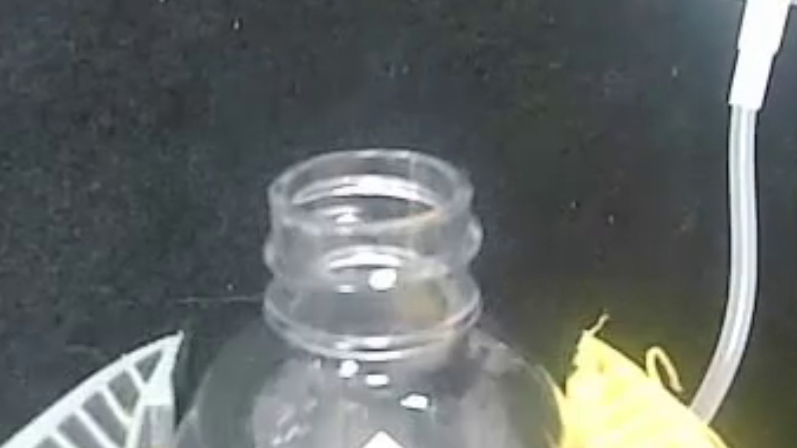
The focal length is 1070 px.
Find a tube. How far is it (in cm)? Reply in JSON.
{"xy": [722, 371], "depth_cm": 15.7}
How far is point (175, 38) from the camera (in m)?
0.158
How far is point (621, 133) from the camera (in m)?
0.156
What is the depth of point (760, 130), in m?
0.155
